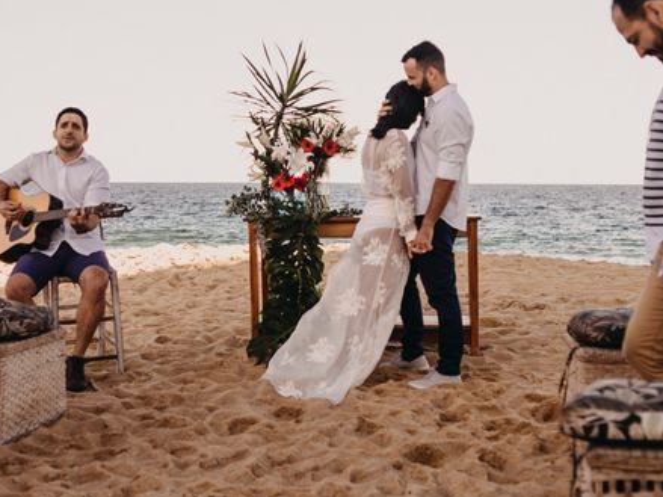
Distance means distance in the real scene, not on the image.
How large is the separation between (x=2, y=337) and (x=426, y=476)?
1.99 meters

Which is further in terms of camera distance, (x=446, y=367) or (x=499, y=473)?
(x=446, y=367)

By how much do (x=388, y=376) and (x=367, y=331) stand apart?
394mm

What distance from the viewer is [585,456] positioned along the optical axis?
6.87ft

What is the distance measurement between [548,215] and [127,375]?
34073mm

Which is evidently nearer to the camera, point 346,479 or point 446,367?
point 346,479

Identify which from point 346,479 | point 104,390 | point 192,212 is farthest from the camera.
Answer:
point 192,212

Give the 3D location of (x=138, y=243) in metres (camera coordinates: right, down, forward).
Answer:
(-5.64, -0.13, 23.95)

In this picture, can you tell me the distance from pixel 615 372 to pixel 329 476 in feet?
4.50

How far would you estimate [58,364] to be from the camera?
415 cm

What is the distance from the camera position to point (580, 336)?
12.5 ft

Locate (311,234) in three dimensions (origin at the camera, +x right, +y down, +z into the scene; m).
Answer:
(-0.13, -0.09, 5.33)

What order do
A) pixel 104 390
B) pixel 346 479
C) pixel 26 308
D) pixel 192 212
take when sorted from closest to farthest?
pixel 346 479, pixel 26 308, pixel 104 390, pixel 192 212

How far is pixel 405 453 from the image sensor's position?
352 cm

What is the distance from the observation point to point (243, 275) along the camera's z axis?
10.4m

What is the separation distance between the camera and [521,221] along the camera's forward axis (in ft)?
111

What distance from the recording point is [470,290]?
544 centimetres

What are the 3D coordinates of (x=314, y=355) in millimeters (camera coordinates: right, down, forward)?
(-96, 610, 4740)

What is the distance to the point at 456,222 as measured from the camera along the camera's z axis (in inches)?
186

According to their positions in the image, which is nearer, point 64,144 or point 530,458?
point 530,458

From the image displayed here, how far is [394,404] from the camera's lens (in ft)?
14.1

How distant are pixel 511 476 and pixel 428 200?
6.11 ft

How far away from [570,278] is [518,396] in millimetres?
6239
